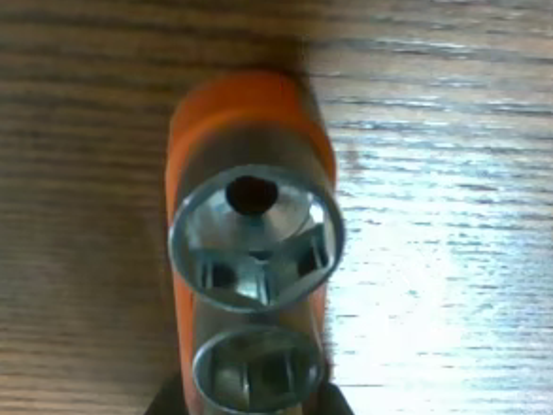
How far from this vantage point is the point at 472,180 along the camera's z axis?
0.259ft

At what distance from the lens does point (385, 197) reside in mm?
79

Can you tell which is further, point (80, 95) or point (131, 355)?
point (131, 355)

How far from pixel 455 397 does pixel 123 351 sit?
0.053 m

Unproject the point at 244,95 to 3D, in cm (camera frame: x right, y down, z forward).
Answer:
(-0.4, -1.2, 6.5)

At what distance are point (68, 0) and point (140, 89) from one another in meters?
0.012

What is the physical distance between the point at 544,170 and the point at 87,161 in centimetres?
5.7

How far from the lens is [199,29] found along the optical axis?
6.6 cm

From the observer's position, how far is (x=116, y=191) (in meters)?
0.075

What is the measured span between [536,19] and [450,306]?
0.041 m

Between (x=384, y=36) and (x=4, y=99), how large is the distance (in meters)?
0.043

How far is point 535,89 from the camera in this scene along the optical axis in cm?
7.3

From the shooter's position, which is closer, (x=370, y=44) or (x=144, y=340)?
(x=370, y=44)

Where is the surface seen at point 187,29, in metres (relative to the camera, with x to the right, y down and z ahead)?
(-0.010, -0.019, 0.065)

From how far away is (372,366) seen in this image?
0.096 metres

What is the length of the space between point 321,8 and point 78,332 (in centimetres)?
5.6

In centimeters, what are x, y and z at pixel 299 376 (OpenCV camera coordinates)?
(0.2, 1.9, 6.9)

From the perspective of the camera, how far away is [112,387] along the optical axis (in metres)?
0.094

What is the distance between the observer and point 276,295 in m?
0.062

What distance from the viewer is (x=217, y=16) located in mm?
65

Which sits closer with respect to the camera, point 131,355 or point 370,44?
point 370,44
